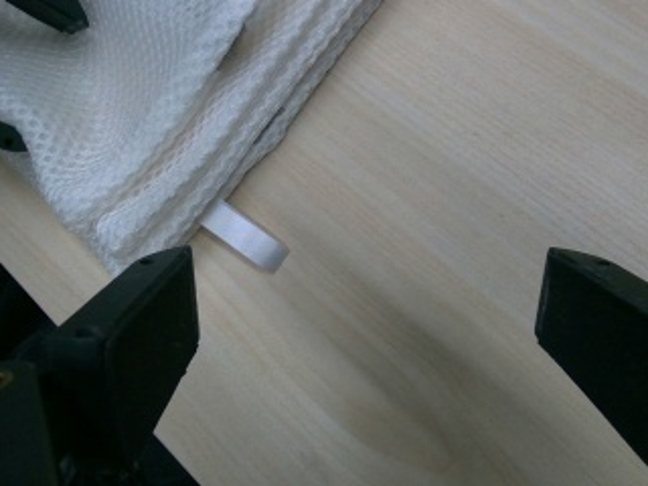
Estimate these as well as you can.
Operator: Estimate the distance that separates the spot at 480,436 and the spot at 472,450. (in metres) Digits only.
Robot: 0.005
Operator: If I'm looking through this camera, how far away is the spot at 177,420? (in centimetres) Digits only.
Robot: 15.4
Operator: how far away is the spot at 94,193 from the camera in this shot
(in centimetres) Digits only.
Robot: 15.0
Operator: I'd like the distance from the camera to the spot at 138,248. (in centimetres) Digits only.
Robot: 15.5
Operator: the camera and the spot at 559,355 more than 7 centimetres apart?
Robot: Yes.
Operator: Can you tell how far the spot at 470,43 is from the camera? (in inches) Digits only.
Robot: 6.0
